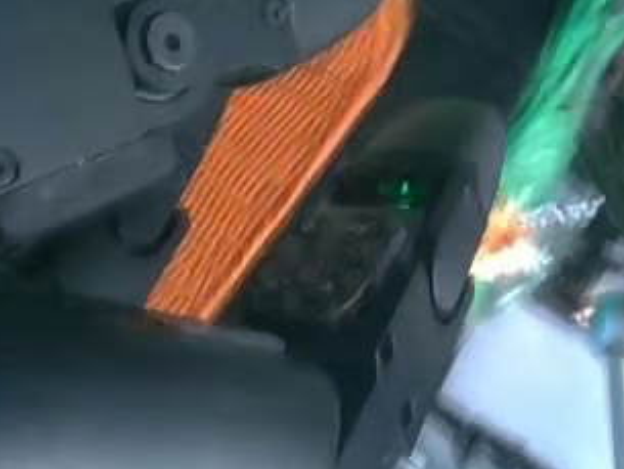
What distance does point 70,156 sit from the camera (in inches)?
4.15

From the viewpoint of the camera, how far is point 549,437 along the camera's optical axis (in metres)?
1.988

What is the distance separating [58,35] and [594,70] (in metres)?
1.228

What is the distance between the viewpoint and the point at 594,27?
110.4 cm

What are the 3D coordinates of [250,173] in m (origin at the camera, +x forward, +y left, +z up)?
(0.506, 0.038, 0.039)

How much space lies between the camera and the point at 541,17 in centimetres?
104.6

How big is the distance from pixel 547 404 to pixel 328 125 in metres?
1.681

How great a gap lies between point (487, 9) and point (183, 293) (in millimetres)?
738

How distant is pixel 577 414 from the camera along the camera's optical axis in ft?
6.536

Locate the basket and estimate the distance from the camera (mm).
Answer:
[281, 123], 519 mm

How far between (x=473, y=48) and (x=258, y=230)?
639 millimetres

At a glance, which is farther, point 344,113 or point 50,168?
point 344,113

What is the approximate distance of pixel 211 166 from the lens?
19.84 inches

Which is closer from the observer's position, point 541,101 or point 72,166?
point 72,166

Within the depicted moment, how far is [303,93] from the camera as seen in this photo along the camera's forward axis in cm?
52.7

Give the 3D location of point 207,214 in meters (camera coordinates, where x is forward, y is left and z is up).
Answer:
(0.495, 0.064, 0.013)

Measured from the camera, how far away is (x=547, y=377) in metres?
2.037
